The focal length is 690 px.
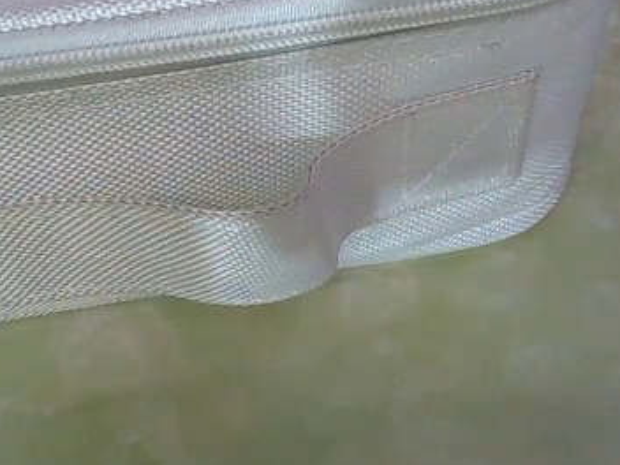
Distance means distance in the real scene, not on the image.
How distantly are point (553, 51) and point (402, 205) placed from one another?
49 mm

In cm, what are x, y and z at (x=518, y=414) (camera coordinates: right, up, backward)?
(5.0, -4.4, -16.3)

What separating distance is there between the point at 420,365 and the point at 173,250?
0.224 feet

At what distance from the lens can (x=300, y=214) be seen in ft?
0.532

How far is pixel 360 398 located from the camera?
0.553 feet

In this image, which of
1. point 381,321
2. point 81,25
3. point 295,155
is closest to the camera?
point 81,25

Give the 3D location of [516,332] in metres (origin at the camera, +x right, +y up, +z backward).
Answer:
(0.054, -0.026, -0.179)

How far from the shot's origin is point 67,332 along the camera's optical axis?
0.613ft

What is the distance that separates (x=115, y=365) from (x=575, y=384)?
117 mm

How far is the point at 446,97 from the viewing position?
150 millimetres

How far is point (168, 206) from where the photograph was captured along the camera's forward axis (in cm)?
15.9

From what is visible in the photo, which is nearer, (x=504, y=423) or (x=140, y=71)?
(x=140, y=71)

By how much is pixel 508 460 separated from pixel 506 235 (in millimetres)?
65

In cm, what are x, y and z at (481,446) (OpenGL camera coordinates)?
(4.0, -5.0, -15.8)

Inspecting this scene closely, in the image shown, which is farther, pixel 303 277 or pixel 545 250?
pixel 545 250

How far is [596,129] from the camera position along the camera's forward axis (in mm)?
232

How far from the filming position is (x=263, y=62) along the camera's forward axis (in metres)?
0.138

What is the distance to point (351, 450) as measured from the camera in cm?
16.0

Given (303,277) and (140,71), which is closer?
(140,71)

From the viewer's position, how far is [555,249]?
0.646ft

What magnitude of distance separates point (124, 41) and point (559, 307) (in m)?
0.128

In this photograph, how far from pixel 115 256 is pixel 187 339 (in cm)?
3.0

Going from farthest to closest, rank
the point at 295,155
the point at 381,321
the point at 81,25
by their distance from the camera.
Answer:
the point at 381,321
the point at 295,155
the point at 81,25
